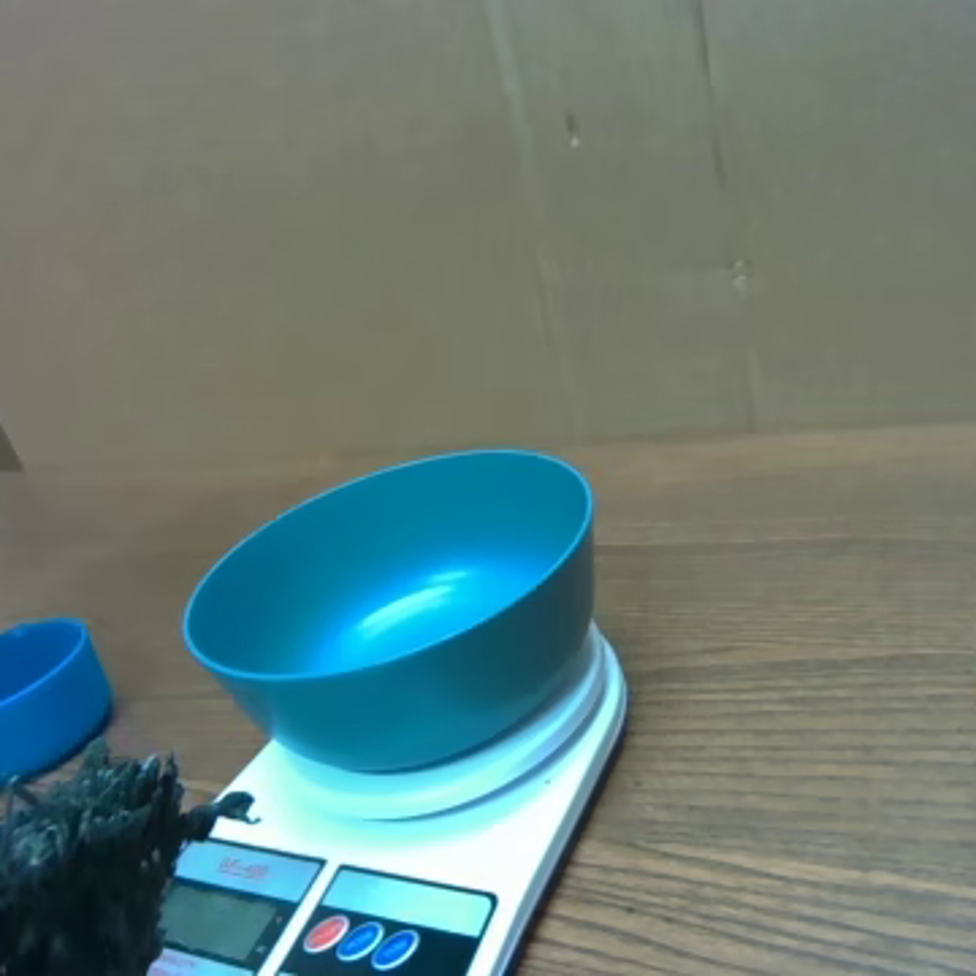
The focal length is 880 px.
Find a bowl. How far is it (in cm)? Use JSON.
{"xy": [386, 622], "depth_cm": 41.9}
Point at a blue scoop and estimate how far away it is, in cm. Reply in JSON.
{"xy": [6, 708], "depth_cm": 41.4}
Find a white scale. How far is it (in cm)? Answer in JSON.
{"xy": [386, 871], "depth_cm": 30.9}
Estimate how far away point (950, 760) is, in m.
0.332
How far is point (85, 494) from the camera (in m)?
0.830
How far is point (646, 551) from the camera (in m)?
0.519
